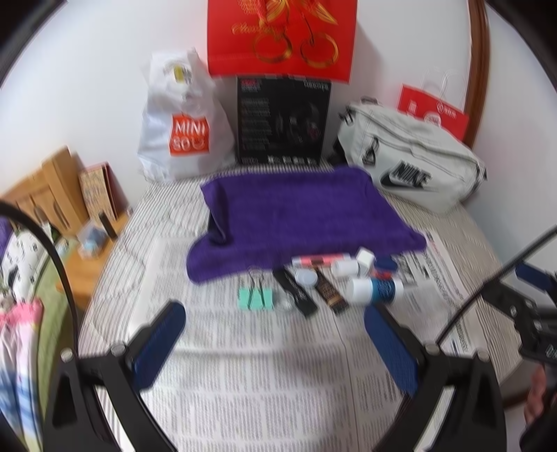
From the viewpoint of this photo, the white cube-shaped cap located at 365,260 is 28.8 cm away.
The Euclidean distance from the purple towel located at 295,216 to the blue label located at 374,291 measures 19.6 cm.
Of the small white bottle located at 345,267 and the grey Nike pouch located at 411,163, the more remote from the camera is the grey Nike pouch.
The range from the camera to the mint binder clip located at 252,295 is 25.9 cm.
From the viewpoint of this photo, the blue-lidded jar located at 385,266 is 27.5 cm away.
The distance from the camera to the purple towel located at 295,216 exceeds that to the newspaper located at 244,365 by 18.4 cm.
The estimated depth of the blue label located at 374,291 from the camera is 24.6 cm.
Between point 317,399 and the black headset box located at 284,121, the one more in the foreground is point 317,399.
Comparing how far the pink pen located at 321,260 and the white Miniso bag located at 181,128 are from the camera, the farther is the white Miniso bag.
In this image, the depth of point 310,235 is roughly 34.9 cm.
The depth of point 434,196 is 39.9 cm.
